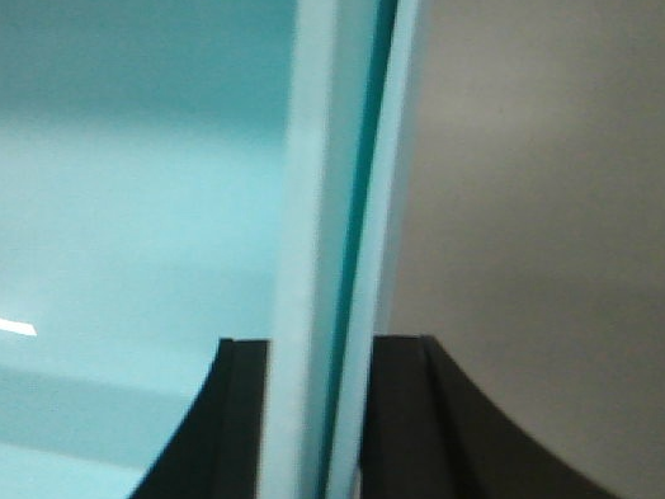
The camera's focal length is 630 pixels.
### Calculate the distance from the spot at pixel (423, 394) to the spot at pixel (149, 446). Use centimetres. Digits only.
16.3

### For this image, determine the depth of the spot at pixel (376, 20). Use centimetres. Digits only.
10.9

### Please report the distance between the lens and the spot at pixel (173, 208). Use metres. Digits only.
0.211

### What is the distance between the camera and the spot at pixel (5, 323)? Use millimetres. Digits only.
222

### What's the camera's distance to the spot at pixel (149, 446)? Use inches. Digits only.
9.0

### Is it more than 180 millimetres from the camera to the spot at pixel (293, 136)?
No.

